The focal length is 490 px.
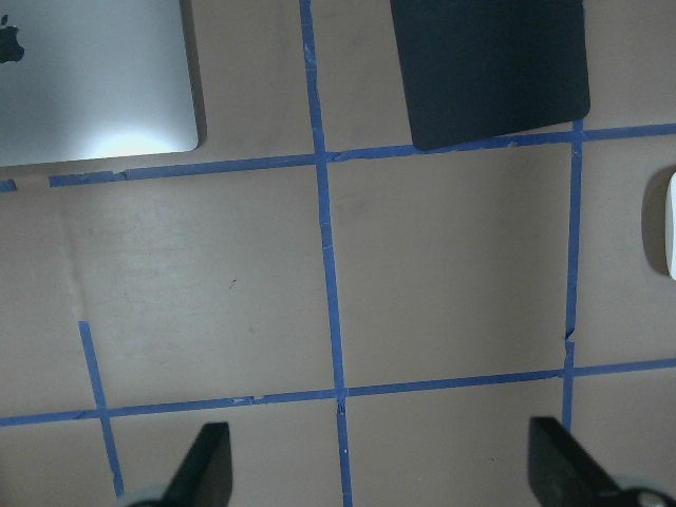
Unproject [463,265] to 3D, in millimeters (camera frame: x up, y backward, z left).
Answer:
(-12, -483, -121)

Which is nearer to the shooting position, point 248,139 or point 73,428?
point 248,139

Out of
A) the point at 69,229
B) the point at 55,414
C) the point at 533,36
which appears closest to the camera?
the point at 533,36

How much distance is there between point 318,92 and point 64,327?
1.110ft

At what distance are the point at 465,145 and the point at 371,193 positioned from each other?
97 mm

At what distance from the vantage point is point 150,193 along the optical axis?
45.8 cm

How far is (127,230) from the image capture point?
46.6 cm

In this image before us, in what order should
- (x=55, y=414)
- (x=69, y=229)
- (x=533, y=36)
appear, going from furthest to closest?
(x=55, y=414) > (x=69, y=229) > (x=533, y=36)

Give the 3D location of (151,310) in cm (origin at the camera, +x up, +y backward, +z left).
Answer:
(-5.6, -48.5, 18.6)

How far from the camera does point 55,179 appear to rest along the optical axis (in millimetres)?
453

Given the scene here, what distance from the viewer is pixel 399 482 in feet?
1.772

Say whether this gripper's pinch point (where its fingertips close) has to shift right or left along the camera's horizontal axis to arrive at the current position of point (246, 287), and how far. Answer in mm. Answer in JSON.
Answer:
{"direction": "left", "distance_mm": 104}

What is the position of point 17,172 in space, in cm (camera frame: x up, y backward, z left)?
(7.5, -45.1, 29.7)

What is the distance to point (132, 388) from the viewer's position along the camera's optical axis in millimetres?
505

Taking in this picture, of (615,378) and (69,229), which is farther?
(615,378)

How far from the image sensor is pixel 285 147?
0.452 meters

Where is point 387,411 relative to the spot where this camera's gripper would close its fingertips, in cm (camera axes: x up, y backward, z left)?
(-10.9, -35.9, -3.8)

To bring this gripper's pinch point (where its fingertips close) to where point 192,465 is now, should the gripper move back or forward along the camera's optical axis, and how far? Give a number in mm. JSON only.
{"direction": "back", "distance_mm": 40}

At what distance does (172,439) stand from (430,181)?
0.378 metres

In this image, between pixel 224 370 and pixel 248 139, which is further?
pixel 224 370

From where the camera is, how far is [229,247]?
0.473 metres

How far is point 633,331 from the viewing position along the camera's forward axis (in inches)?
19.87

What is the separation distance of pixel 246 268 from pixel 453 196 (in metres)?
0.211

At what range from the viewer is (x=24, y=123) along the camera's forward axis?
1.424ft

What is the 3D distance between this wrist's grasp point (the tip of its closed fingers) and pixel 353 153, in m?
0.331

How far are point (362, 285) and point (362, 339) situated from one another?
5.7cm

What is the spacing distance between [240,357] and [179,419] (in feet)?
0.319
